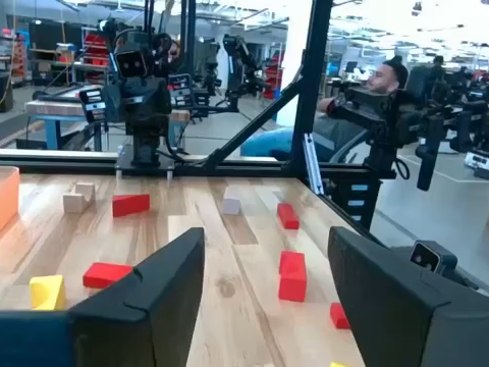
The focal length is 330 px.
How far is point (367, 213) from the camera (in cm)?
88.3
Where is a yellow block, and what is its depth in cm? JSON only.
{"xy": [46, 285], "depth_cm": 32.2}
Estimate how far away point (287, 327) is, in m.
0.338
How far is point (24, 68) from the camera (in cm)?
401.4
